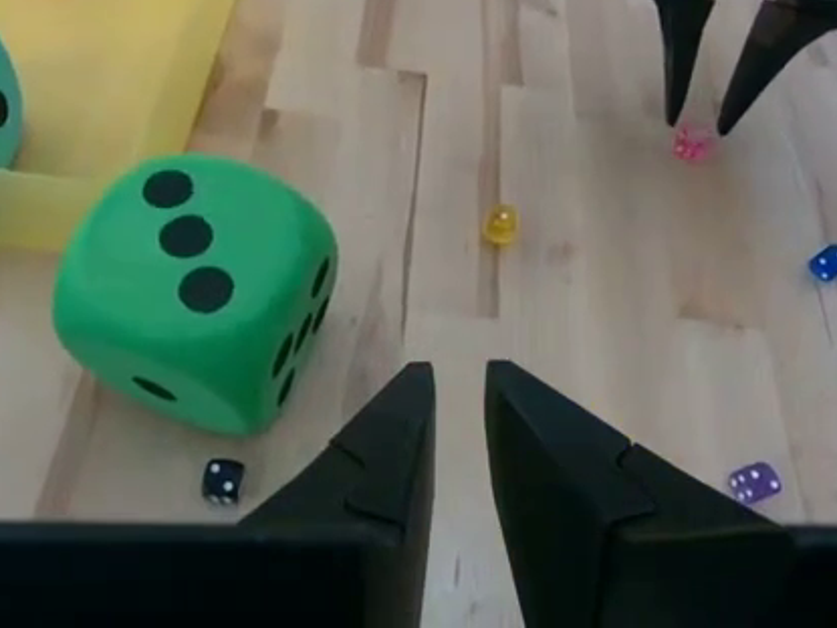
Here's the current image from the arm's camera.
- the move, not forward, that aims the claw at the small purple die located at (753, 483)? Round it.
- Right: 5 in, then down: 5 in.
- Along the approach axis, how far is the small purple die located at (753, 483) ahead of the jaws? Round it.
- 5 in.
